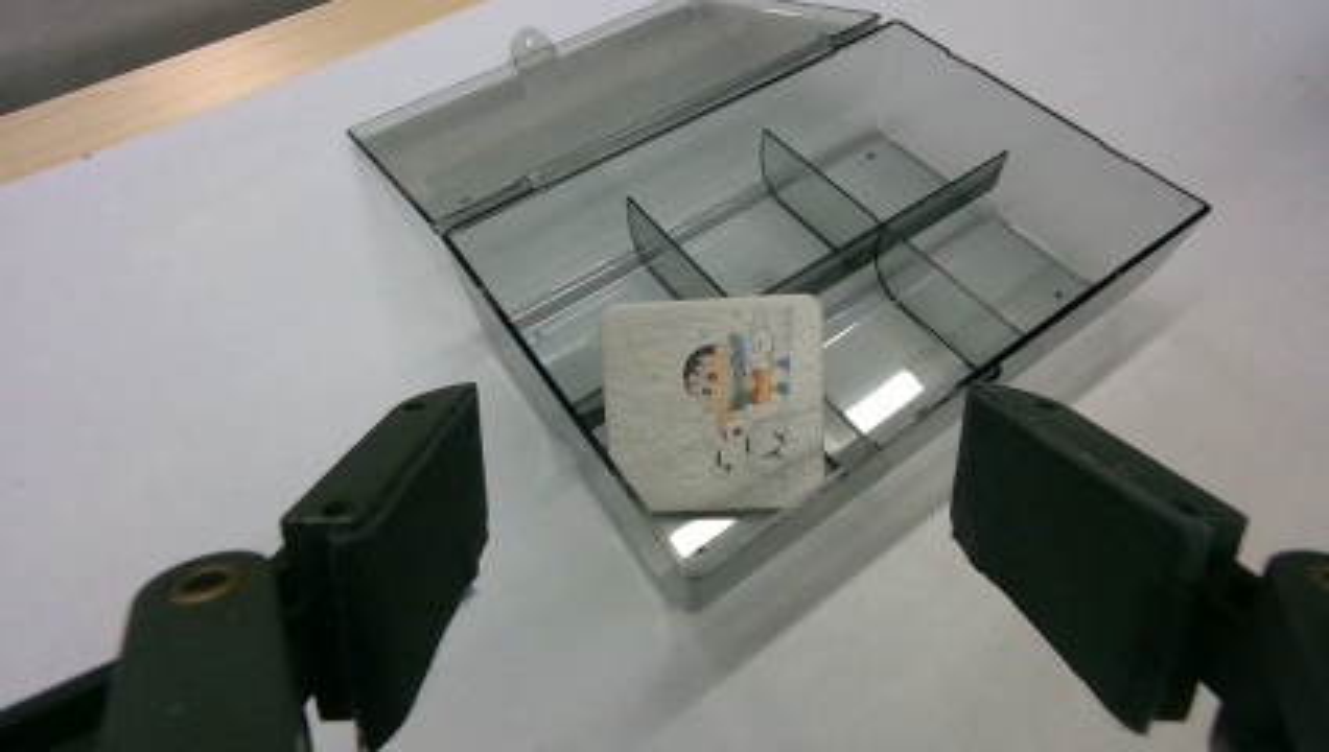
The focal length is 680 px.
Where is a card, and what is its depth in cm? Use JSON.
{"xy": [716, 405], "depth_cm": 18.1}
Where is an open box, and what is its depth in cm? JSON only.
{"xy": [1082, 173], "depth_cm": 21.8}
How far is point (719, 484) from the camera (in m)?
0.18
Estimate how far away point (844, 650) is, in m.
0.17
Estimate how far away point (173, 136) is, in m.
0.29
